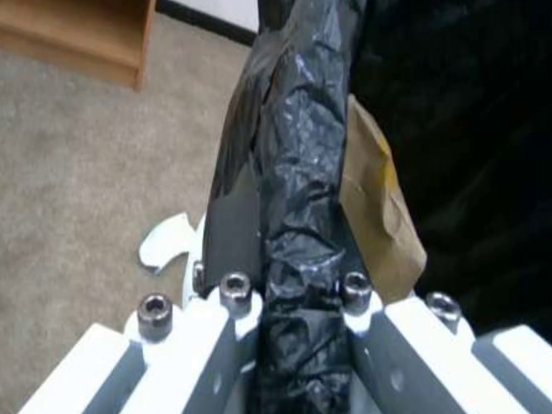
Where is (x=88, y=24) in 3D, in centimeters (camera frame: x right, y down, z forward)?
(-51.1, -37.5, 103.2)

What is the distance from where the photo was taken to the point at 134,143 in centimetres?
96.7

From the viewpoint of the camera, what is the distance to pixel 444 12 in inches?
8.08

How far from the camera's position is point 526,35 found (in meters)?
0.21

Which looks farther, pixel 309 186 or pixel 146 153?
pixel 146 153

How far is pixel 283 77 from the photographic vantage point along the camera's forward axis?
11.5 cm

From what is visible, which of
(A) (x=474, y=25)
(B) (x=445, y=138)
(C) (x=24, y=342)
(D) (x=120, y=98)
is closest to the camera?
(A) (x=474, y=25)

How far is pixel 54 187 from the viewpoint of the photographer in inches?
31.30

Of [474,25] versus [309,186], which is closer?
[309,186]

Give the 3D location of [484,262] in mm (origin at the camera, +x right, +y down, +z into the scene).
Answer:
(123, 25, 252)

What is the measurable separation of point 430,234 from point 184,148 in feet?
2.81

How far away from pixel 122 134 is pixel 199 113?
0.827ft

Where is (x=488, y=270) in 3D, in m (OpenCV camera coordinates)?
(0.124, 0.028, 0.252)

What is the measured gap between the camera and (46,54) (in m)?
0.96

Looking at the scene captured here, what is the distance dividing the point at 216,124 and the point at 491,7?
0.98 metres

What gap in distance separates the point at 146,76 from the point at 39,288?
601mm

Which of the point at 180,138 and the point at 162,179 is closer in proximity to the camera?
the point at 162,179

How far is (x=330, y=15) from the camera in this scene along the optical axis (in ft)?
0.39

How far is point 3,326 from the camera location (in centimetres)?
61.6

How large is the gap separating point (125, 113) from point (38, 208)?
0.32m

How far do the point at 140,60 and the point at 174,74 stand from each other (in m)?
0.16

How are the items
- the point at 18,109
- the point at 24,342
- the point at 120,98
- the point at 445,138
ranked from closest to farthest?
the point at 445,138, the point at 24,342, the point at 18,109, the point at 120,98

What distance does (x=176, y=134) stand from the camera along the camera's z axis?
3.466 feet
